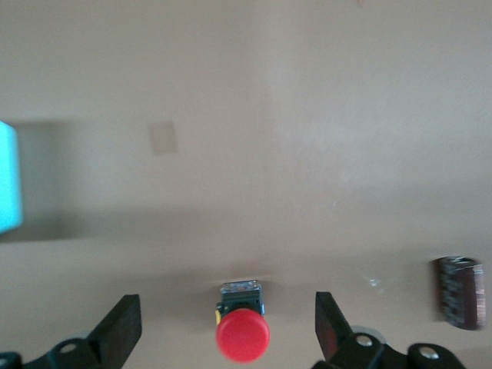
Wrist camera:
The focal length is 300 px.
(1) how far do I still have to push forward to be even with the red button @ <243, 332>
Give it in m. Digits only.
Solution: 0.044
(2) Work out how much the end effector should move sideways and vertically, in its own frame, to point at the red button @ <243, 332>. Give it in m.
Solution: right 0.007; down 0.045
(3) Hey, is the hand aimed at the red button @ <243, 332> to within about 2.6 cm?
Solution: No.
